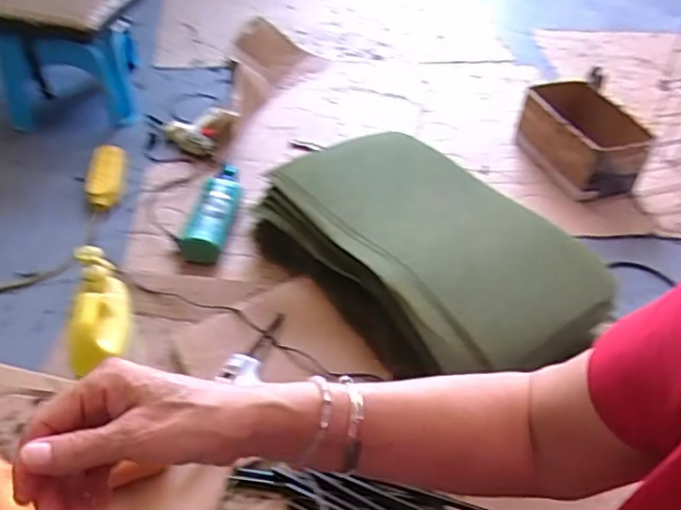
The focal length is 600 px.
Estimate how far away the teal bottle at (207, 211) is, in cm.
121.1
